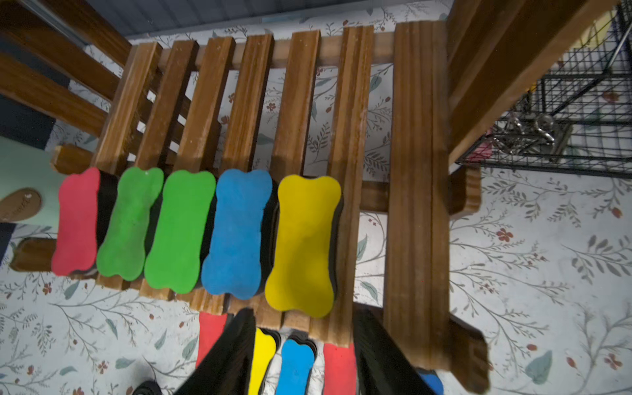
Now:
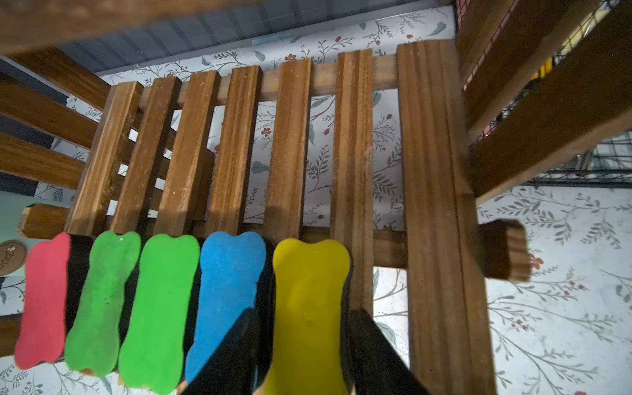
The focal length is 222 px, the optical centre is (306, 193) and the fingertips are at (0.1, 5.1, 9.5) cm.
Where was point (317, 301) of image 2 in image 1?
[312, 223]
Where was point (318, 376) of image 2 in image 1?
[310, 274]
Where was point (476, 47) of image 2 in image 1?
[460, 25]
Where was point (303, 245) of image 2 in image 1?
[303, 180]
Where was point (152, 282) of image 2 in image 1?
[174, 208]
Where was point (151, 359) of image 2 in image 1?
[172, 266]
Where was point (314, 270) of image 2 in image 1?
[311, 199]
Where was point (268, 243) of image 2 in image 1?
[274, 181]
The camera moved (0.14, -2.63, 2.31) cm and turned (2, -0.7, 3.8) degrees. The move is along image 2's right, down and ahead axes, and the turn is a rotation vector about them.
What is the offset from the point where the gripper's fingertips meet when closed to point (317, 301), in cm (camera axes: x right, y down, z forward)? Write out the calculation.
Match in image 1: (312, 223)
Lens distortion: small
Corrected for the turn = (312, 223) rotated by (-2, 0.7, -3.8) degrees = (317, 230)
Disparity in y = 230 - 301 = -71 px
Pixels from centre = 230 - 193 = 37 px
Depth = (focal length * move down - pixels from centre * move ahead) / disparity = (222 * (-2.63) - 37 * 2.31) / (-71) = (-583.86 - 85.47) / (-71) = -669.33 / (-71) = 9.4 cm
Right of the camera ~ 0.5 cm
Down from the camera ~ 4.3 cm
Offset = (right, down, depth) - fingertips = (0.5, 4.3, 9.4) - (0.1, 5.1, 9.5) = (0.4, -0.8, -0.1) cm
Would closing now pinch that exact spot? yes
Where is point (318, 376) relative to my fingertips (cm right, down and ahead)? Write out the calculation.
Match in image 1: (310, 274)
Lens distortion: small
Corrected for the turn = (310, 274) rotated by (-2, 0.7, -3.8) degrees = (318, 282)
Disparity in y = 282 - 376 = -94 px
Pixels from centre = 282 - 193 = 89 px
Depth = (focal length * move down - pixels from centre * move ahead) / disparity = (222 * (-2.63) - 89 * 2.31) / (-94) = (-583.86 - 205.59) / (-94) = -789.45 / (-94) = 8.4 cm
Right of the camera ~ 0.5 cm
Down from the camera ~ 6.5 cm
Offset = (right, down, depth) - fingertips = (0.5, 6.5, 8.4) - (0.1, 5.1, 9.5) = (0.4, 1.4, -1.1) cm
Would closing now pinch that exact spot? yes
